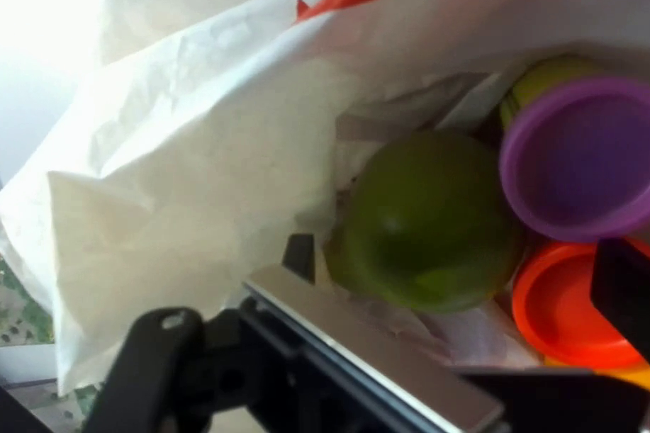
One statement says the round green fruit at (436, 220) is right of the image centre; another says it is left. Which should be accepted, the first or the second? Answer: The first.
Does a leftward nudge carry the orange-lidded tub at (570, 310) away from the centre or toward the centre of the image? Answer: Toward the centre.
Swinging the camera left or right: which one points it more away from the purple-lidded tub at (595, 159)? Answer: Left.
